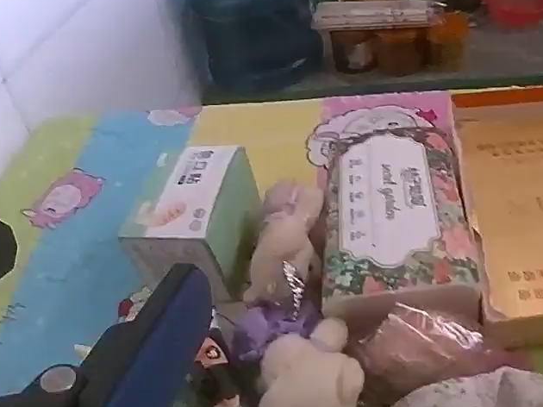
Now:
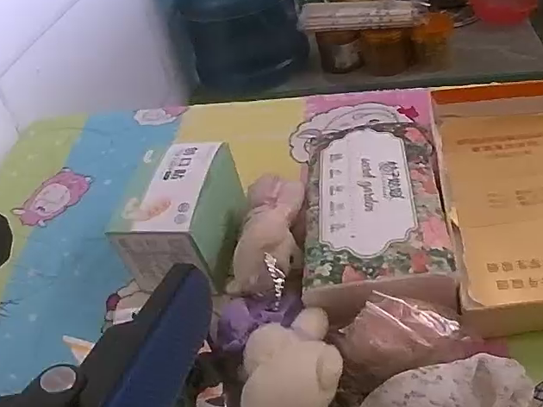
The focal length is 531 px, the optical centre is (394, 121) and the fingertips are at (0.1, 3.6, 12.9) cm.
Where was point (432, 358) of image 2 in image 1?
[455, 371]
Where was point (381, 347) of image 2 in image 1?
[403, 359]
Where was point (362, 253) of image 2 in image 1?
[383, 262]
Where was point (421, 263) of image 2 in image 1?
[444, 273]
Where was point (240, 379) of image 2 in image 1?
[257, 391]
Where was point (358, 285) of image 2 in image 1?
[380, 296]
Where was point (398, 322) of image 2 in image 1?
[420, 334]
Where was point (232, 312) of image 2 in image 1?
[248, 321]
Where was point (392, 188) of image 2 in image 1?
[414, 195]
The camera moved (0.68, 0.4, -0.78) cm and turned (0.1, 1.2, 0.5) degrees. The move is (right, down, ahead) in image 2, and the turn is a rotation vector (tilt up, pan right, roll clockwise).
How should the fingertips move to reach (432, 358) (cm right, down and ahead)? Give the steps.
In image 1: (455, 371)
Lens distortion: too large to triangulate
Depth ≈ 24.1 cm
Right of the camera ≈ 1.8 cm
Down from the camera ≈ 11.6 cm
Offset = (right, down, depth) - fingertips = (1.8, 11.6, 24.1) - (0.1, 3.6, 12.9) = (1.7, 8.0, 11.2) cm
Would closing now pinch that exact spot? no
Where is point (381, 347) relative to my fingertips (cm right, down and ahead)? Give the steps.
In image 1: (403, 359)
Lens distortion: too large to triangulate
Depth ≈ 24.0 cm
Right of the camera ≈ -0.6 cm
Down from the camera ≈ 10.9 cm
Offset = (right, down, depth) - fingertips = (-0.6, 10.9, 24.0) - (0.1, 3.6, 12.9) = (-0.7, 7.3, 11.1) cm
Would closing now pinch that exact spot? no
